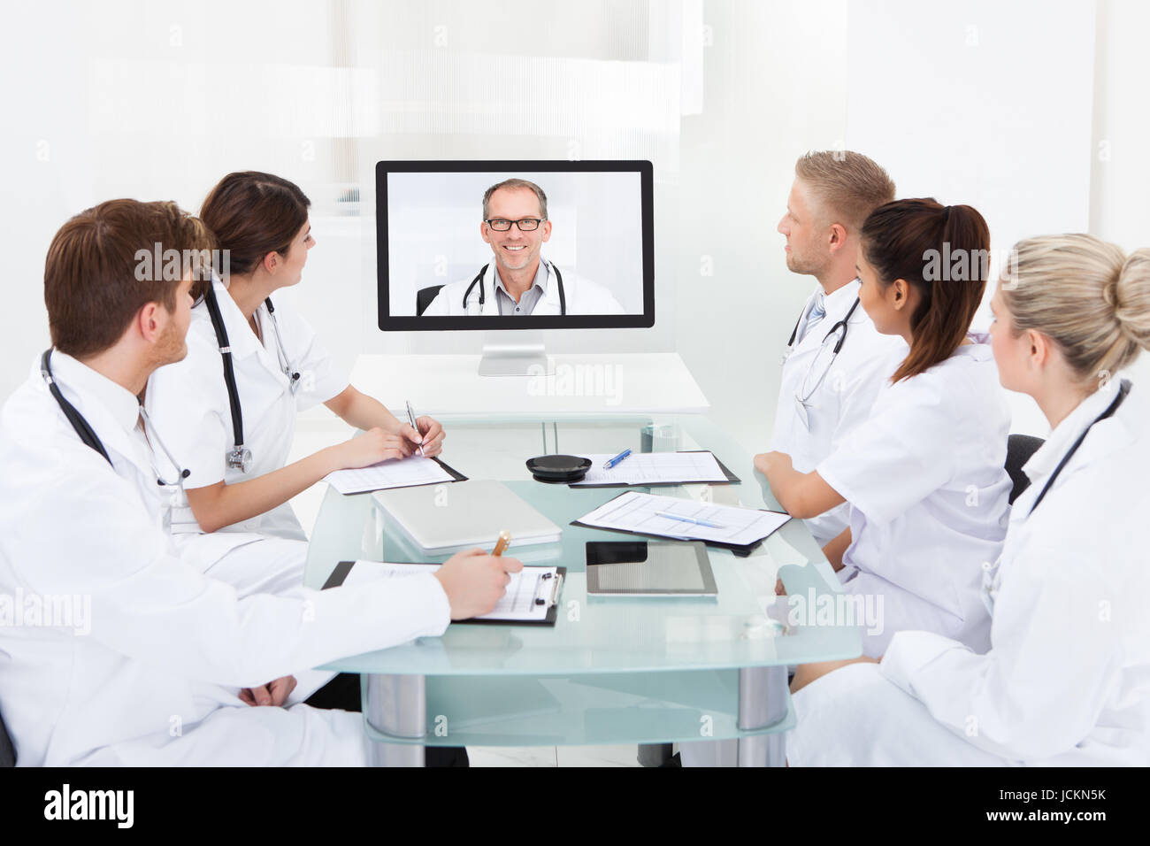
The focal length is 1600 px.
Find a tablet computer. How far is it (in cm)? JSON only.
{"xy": [648, 569], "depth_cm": 257.0}
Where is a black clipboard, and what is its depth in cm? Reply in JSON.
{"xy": [471, 620], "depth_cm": 240.4}
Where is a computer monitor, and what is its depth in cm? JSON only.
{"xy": [514, 244], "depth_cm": 408.5}
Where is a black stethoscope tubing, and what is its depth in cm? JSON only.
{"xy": [231, 371], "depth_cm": 321.2}
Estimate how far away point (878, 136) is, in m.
4.75
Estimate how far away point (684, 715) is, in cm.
245.2
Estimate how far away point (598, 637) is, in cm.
235.6
